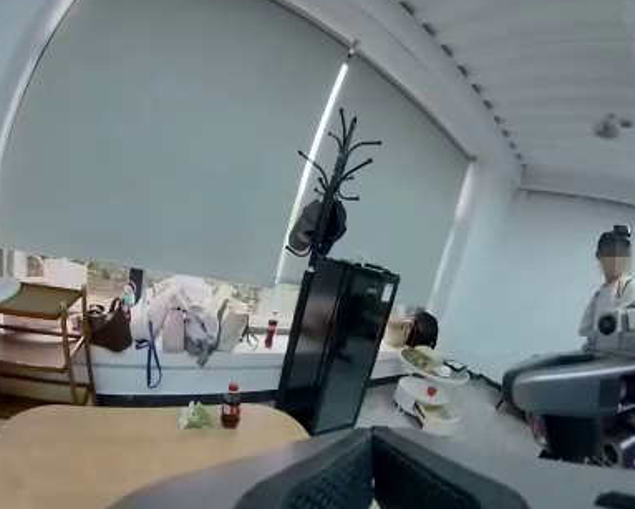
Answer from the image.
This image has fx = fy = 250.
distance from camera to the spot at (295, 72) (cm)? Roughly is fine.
152 cm
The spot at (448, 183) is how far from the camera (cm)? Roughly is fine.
233 cm
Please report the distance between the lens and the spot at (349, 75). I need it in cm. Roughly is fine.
168 cm
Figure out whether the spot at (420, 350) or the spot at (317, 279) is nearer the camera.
the spot at (317, 279)
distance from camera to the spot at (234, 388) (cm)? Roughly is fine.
72 cm
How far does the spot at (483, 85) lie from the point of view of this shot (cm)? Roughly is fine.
179 cm
